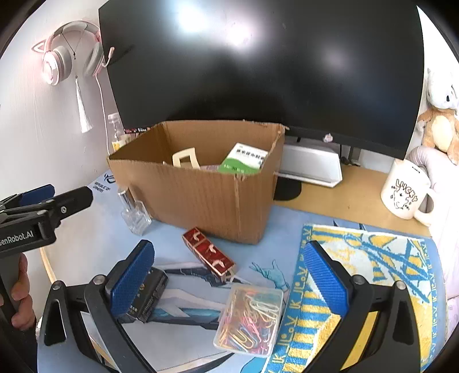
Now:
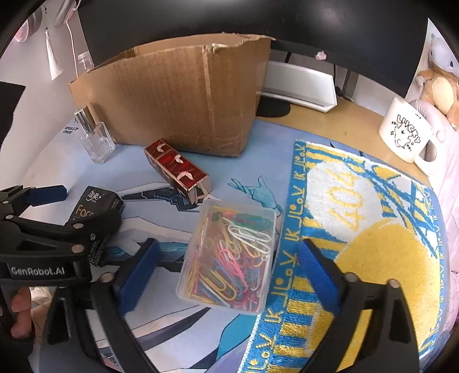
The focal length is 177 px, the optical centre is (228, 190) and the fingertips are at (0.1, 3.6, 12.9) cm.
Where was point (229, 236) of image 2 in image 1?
[250, 308]
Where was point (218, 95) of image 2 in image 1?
[244, 207]
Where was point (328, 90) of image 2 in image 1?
[334, 169]
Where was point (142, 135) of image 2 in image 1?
[178, 219]
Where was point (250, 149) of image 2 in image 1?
[267, 236]
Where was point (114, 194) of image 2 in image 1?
[160, 271]
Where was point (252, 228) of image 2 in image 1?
[266, 302]
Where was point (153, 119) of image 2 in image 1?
[190, 213]
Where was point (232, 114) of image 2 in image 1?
[254, 218]
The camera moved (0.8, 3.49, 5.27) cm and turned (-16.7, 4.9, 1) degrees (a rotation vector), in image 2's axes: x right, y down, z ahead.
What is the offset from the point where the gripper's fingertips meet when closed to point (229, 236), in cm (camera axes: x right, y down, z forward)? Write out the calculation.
Match in image 1: (250, 308)
Lens distortion: too large to triangulate
Depth by eye: about 10.8 cm
Right of the camera = (x - centre x) * depth / focal length = (229 - 228) * 10.8 / 177 = 0.1 cm
Down from the camera = (y - centre y) * depth / focal length = (236 - 190) * 10.8 / 177 = 2.8 cm
Offset = (right, down, depth) - fingertips = (0.1, 2.8, 10.8) - (0.1, 3.6, 12.9) = (0.0, -0.8, -2.1) cm
If I closed now, would that point be between the fingertips? maybe
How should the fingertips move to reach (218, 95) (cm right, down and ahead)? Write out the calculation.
Match in image 1: (244, 207)
Lens distortion: too large to triangulate
Depth by eye: about 11.3 cm
Right of the camera: about -0.8 cm
Down from the camera: about -6.8 cm
Offset = (right, down, depth) - fingertips = (-0.8, -6.8, 11.3) - (0.1, 3.6, 12.9) = (-0.9, -10.4, -1.6) cm
If I closed now, would that point be between the fingertips? no
